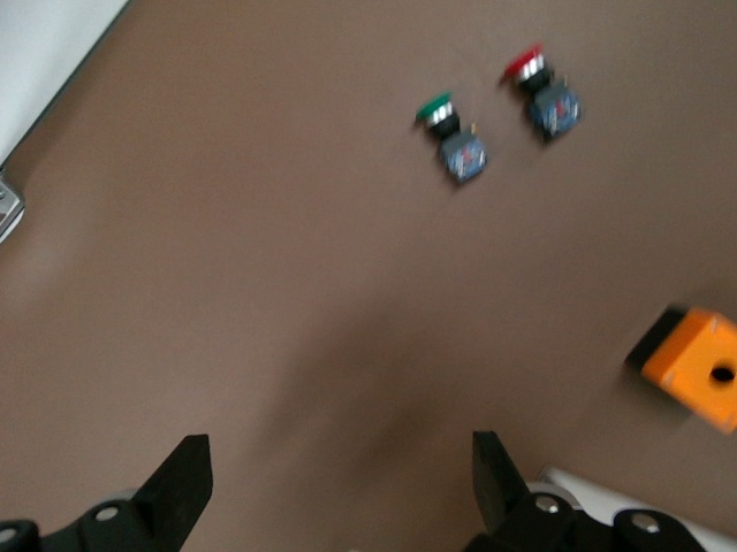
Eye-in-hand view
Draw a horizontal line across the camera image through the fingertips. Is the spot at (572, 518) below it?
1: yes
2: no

1: yes

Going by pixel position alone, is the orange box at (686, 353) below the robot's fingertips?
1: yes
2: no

2: no

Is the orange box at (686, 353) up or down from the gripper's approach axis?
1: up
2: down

2: down

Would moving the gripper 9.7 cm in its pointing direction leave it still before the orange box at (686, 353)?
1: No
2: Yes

2: Yes

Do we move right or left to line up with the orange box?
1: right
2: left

1: right

